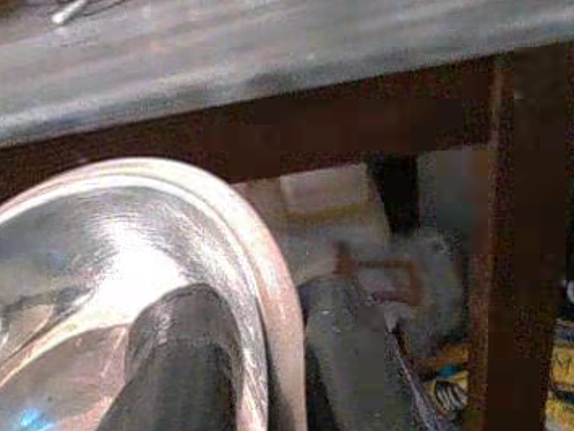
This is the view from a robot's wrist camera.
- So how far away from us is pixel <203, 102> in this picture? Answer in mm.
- 459 millimeters.
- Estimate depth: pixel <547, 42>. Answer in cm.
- 45.7 centimeters.
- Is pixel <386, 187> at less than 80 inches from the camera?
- Yes.
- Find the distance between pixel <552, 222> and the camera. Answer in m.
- 0.549 meters.
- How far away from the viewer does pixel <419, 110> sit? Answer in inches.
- 19.7 inches.
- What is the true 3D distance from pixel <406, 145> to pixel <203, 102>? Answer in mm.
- 158 millimeters.
